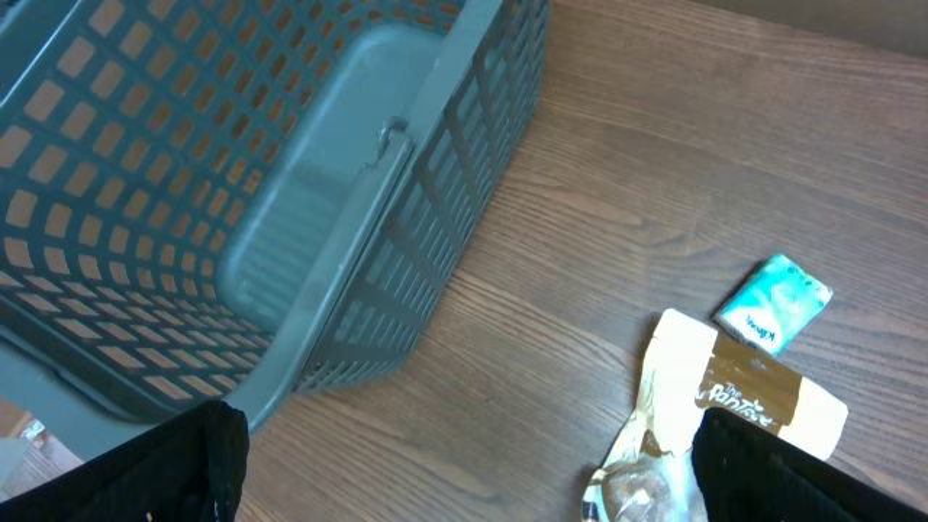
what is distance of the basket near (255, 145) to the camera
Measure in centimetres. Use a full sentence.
Along the camera's viewing axis, the basket near (255, 145) is 46.8 cm out.
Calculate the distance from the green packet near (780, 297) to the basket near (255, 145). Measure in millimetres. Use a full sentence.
The green packet near (780, 297) and the basket near (255, 145) sit about 495 mm from each other.
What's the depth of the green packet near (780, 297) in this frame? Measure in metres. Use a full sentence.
The depth of the green packet near (780, 297) is 0.378 m.
